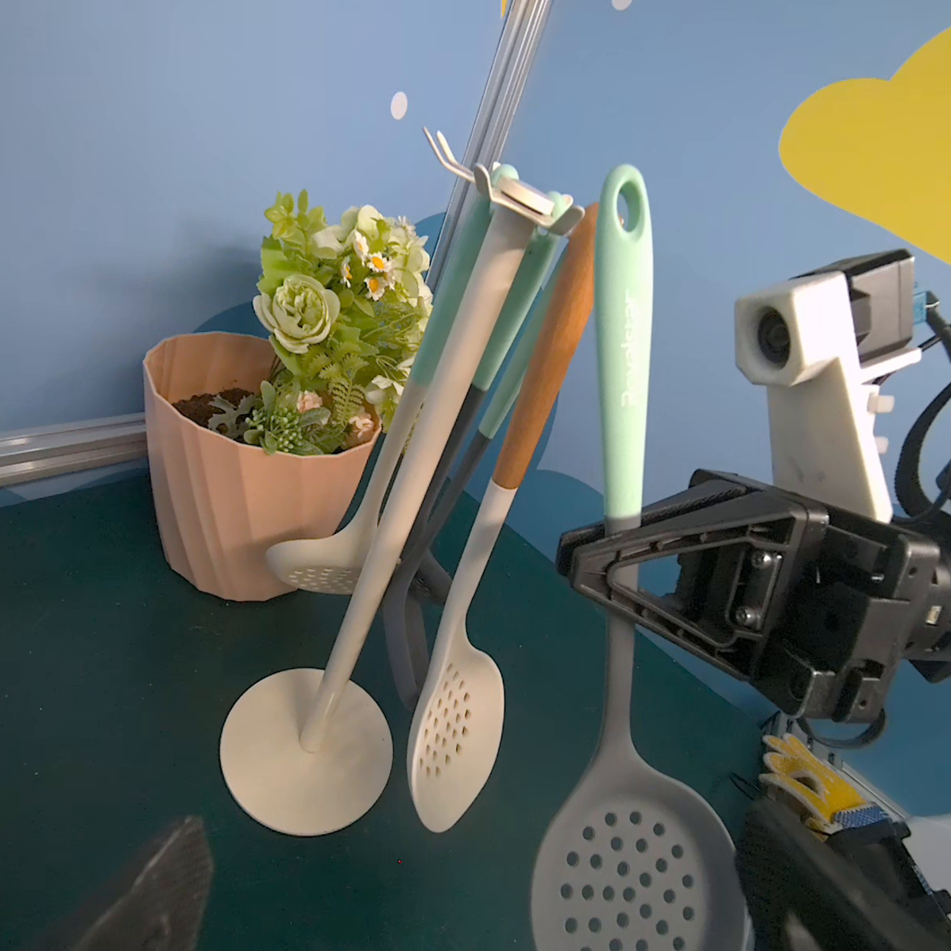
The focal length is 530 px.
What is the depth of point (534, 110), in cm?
66.4
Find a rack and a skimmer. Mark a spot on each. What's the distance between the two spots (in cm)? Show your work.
Rack: at (292, 784), depth ≈ 40.7 cm
Skimmer: at (624, 372), depth ≈ 18.4 cm
Difference across the image ≈ 30.2 cm
Depth difference = 40.7 - 18.4 = 22.3 cm
Straight-line distance = √(difference across the image² + depth difference²) = √(30.2² + 22.3²) = 37.5 cm
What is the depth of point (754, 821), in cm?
8.4
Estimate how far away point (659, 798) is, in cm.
24.9
